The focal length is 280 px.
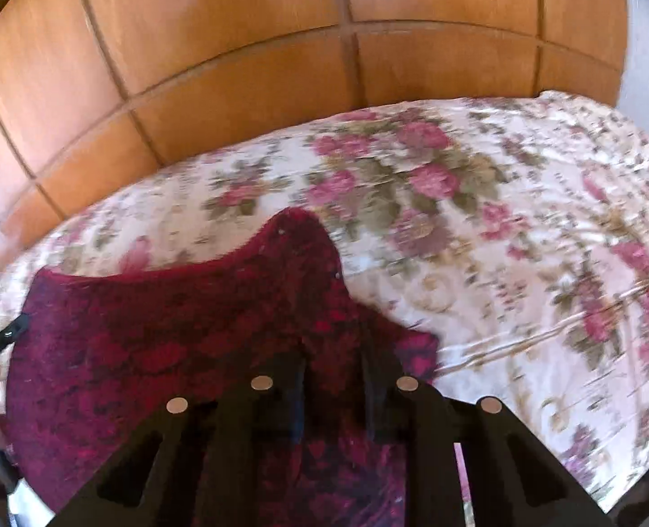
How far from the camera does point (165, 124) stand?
39.4cm

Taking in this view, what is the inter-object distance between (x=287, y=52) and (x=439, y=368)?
0.450m

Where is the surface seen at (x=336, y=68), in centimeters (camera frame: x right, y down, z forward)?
(1.8, -31.2, 37.4)

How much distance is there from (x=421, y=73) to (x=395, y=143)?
0.210 meters

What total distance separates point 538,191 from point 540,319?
0.166 meters

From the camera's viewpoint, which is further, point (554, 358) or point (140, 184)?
point (140, 184)

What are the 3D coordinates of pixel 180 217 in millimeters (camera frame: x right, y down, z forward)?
(-162, -51, 286)

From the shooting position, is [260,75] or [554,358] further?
[260,75]

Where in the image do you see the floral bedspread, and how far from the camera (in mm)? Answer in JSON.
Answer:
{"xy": [534, 254], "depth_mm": 196}

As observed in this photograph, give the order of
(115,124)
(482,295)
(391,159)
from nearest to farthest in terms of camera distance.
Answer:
1. (482,295)
2. (391,159)
3. (115,124)

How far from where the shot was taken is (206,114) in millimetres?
400

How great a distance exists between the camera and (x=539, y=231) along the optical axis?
0.210m

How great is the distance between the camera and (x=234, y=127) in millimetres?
431

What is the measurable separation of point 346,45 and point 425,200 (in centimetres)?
30.1

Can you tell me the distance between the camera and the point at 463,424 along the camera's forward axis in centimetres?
6.5

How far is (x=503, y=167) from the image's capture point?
0.268 m

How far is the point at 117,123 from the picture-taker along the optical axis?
360 millimetres

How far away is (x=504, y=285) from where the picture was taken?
184 mm
